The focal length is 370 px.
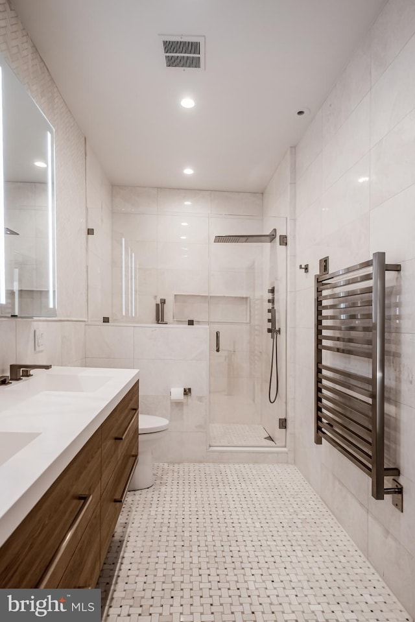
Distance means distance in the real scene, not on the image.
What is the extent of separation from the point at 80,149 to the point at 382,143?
216 centimetres

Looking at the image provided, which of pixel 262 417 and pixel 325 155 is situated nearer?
pixel 325 155

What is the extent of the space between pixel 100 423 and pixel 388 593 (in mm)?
1419

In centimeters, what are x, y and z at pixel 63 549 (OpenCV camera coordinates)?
(-34, 55, 86)

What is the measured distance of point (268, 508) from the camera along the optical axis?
228cm

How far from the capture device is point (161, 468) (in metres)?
2.90

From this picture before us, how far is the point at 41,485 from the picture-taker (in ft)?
2.36

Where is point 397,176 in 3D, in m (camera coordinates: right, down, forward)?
(0.79, -0.56, 1.55)

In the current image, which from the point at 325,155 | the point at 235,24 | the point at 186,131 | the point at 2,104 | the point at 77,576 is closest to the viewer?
the point at 77,576

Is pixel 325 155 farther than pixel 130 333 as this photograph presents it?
No

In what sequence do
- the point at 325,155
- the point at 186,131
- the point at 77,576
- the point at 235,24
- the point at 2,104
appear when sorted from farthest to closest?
the point at 186,131, the point at 325,155, the point at 235,24, the point at 2,104, the point at 77,576

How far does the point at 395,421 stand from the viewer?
1.55 metres

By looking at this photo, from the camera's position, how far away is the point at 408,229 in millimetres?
1477

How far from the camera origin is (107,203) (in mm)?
3604

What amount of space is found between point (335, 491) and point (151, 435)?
1.19 m

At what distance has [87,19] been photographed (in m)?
1.79

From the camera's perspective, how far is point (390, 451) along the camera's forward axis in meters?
1.58

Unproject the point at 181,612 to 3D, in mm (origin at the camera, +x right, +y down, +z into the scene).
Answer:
(-101, 1159, 1430)

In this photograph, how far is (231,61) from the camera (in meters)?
2.05

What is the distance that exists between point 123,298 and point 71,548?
7.62 ft

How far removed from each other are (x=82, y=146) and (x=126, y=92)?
0.72 meters

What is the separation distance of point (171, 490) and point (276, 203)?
8.42 ft

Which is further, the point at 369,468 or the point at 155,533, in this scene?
the point at 155,533
